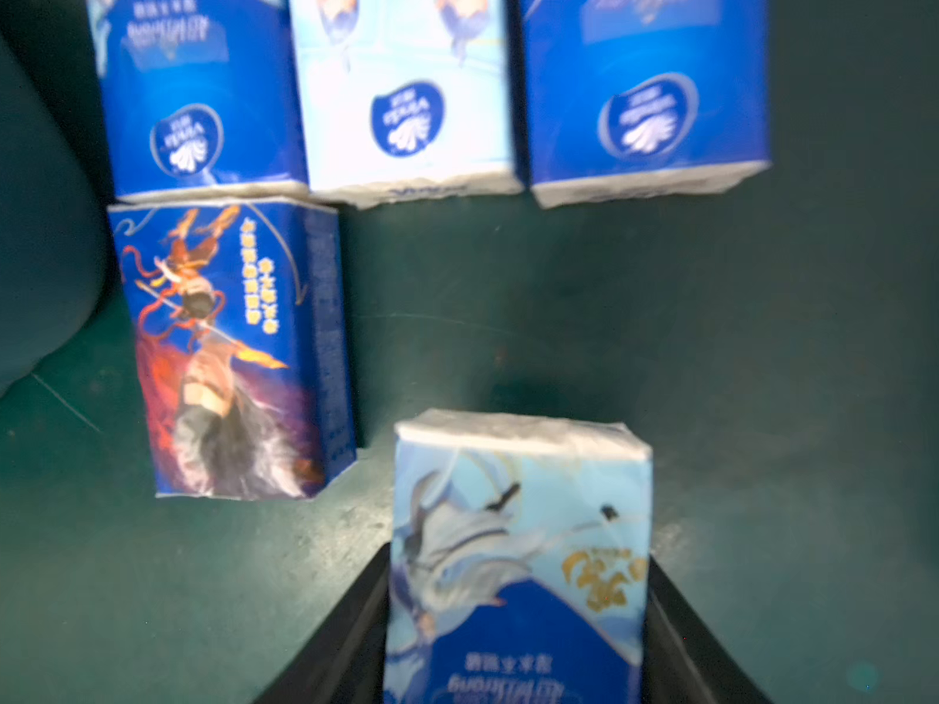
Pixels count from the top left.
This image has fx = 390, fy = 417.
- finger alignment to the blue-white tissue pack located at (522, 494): right 0.5cm and up 3.3cm
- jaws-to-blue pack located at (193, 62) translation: left 7.4cm, up 10.3cm and forward 5.2cm
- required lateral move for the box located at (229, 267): left
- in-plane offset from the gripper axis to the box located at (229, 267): left 6.9cm and up 6.0cm
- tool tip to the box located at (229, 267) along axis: 3.6cm
